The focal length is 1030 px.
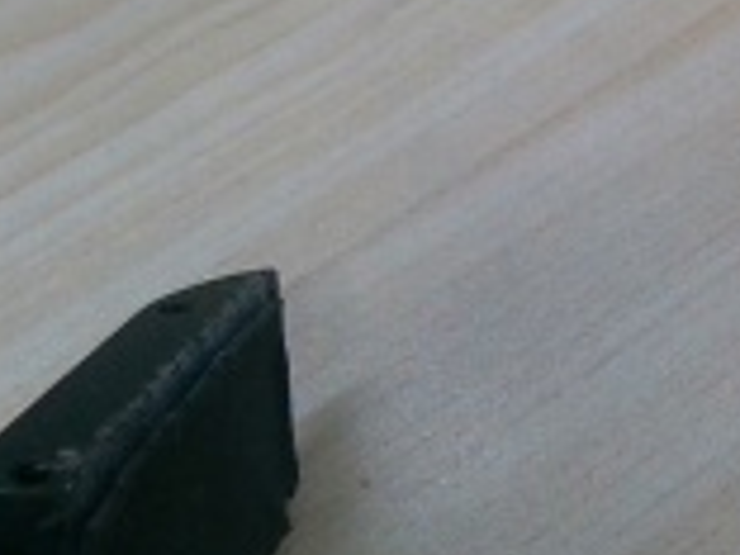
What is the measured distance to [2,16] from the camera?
0.162m

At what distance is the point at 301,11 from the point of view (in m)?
0.152

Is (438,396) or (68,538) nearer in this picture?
(68,538)

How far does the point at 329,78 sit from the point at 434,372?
0.153 feet

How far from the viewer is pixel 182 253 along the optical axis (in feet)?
0.447

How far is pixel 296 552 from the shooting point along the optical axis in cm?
10.3

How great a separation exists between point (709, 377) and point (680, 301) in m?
0.010

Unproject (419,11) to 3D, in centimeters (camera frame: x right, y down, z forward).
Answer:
(0.8, -3.8, 14.7)

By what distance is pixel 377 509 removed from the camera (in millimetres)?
108

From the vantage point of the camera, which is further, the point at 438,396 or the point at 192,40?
the point at 192,40

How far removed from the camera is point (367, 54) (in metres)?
0.146

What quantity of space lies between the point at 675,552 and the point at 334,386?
0.043 metres

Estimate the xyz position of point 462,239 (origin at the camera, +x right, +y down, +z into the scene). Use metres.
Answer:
(0.012, -0.005, 0.129)

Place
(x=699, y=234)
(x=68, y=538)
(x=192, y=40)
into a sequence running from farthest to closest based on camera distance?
(x=192, y=40), (x=699, y=234), (x=68, y=538)

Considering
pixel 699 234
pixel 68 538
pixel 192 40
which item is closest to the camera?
pixel 68 538

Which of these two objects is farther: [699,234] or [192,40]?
[192,40]

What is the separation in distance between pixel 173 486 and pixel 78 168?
78mm

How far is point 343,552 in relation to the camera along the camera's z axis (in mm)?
104

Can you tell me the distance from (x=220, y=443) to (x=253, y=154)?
64 mm

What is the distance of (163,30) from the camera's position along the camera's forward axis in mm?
155

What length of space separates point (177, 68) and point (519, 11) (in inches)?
1.88

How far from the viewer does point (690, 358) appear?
0.115 m

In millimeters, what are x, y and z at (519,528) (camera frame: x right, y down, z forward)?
(16, 27, 111)
